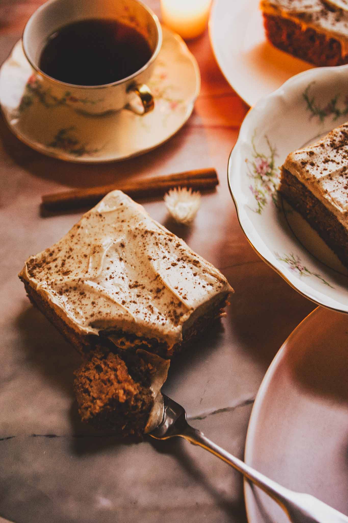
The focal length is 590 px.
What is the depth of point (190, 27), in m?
0.357
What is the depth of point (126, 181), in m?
0.323
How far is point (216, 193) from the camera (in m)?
0.321
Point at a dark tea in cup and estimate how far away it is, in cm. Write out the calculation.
Position in the image: (94, 52)
Edge pixels: (39, 57), (149, 47)
Apparent span = √((149 - 39)² + (57 - 47)²) = 110 px
Real span ≈ 6.0 cm
Distance from the camera = focal length · real span / apparent span = 590 · 6.0 / 110 = 32.2 cm
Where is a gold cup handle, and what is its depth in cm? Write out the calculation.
Position in the image: (141, 96)
Edge pixels: (135, 83), (145, 114)
Apparent span = √((145 - 135)² + (114 - 83)²) = 33 px
Real span ≈ 1.7 cm
Distance from the camera = focal length · real span / apparent span = 590 · 1.7 / 33 = 30.4 cm
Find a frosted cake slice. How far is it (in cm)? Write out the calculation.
Position in the image: (124, 282)
Edge pixels: (25, 263), (226, 302)
Apparent span = √((226 - 25)² + (302 - 263)²) = 205 px
Real span ≈ 9.1 cm
Distance from the camera = focal length · real span / apparent span = 590 · 9.1 / 205 = 26.2 cm
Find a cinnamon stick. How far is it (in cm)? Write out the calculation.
Position in the image: (132, 189)
Edge pixels: (42, 203), (216, 176)
Apparent span = √((216 - 42)² + (203 - 176)²) = 176 px
Real span ≈ 9.4 cm
Distance from the camera = focal length · real span / apparent span = 590 · 9.4 / 176 = 31.5 cm
